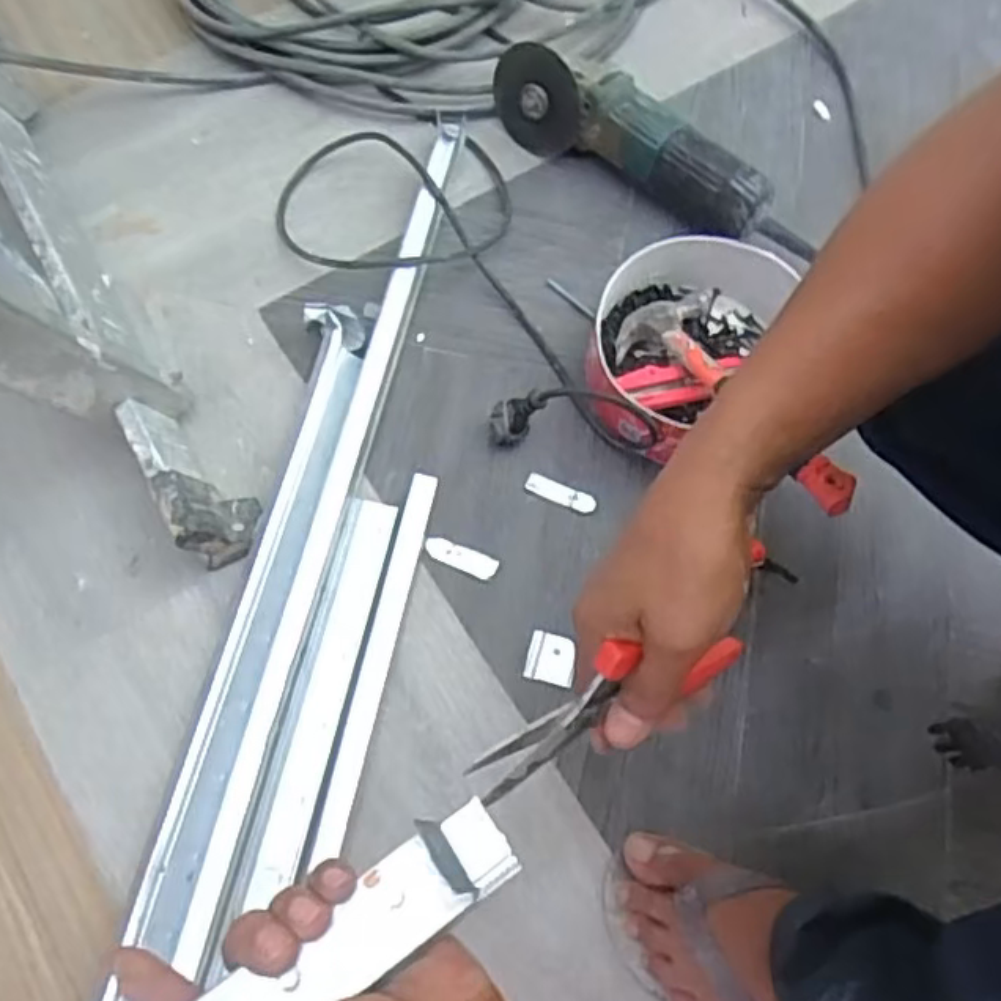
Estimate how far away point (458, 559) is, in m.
0.70
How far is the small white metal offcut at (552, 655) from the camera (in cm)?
68.1
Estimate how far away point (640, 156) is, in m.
0.76
